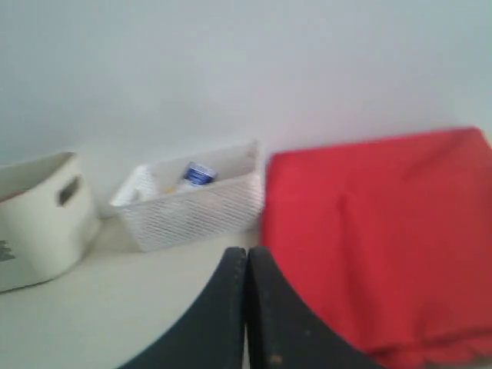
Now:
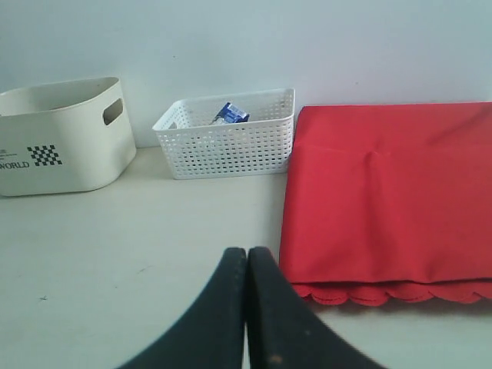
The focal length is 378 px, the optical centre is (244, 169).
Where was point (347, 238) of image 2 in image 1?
[332, 306]
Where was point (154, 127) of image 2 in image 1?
[114, 203]
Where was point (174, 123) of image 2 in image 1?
[137, 191]
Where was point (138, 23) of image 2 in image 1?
[86, 94]
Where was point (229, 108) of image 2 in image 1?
[195, 168]
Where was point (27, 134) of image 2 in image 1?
out of view
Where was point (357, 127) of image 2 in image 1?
[326, 169]
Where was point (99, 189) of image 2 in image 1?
[62, 276]
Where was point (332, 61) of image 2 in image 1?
[290, 106]
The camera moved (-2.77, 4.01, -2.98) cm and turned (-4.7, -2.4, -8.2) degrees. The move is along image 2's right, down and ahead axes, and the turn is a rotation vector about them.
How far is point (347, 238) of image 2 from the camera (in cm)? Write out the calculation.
In image 1: (332, 306)
Lens distortion: small
Without the rotation = (332, 306) rotated by (4.7, 2.4, 8.2) degrees = (328, 285)
Parallax in y = 285 - 238 = 47 px
Pixels from centre = 285 - 169 = 116 px
Depth = (focal length × move down - pixels from centre × move ahead) / parallax = (378 × 4.01 - 116 × (-2.98)) / 47 = (1515.78 - (-345.68)) / 47 = 1861.46 / 47 = 39.6 cm
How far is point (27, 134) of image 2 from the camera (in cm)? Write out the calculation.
In image 1: out of view, so can't triangulate
Estimated depth ≈ 56.2 cm
